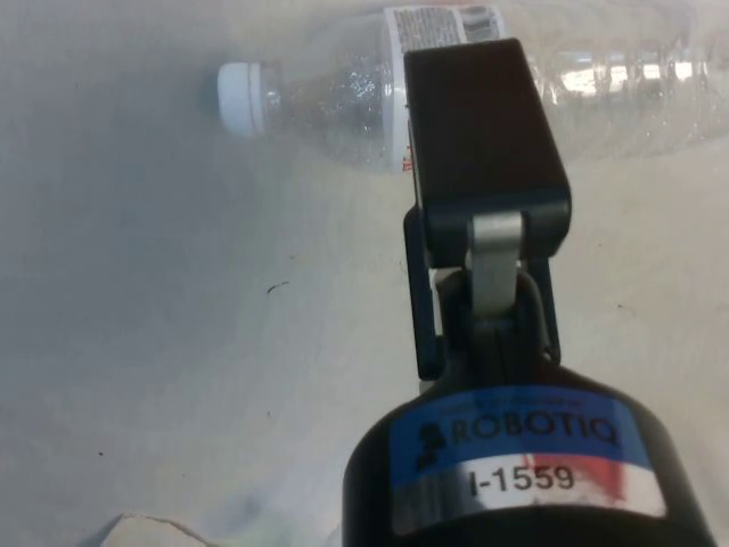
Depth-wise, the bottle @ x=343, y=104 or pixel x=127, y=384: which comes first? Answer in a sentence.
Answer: The closer one is the bottle @ x=343, y=104.
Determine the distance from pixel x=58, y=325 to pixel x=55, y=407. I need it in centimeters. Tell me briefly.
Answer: 8.2 cm or so.
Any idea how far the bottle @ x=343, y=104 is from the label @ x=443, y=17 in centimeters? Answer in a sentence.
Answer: They're about 5.6 cm apart.
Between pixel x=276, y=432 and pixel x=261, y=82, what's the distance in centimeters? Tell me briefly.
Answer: Looks like 30.1 cm.
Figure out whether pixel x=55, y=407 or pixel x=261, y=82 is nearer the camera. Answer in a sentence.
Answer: Pixel x=261, y=82 is closest.
